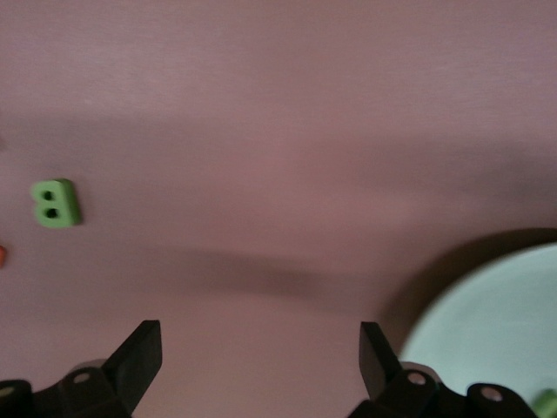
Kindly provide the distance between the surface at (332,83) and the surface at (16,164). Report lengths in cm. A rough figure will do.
About 21 cm, straight-line.
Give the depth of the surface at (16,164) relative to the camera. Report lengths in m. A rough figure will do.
The camera is 0.22 m from the surface at (16,164).
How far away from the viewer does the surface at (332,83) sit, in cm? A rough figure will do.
19 cm, roughly.
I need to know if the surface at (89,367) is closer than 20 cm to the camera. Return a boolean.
True
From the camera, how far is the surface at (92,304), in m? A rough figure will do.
Looks like 0.25 m.
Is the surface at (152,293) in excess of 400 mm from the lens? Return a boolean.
False
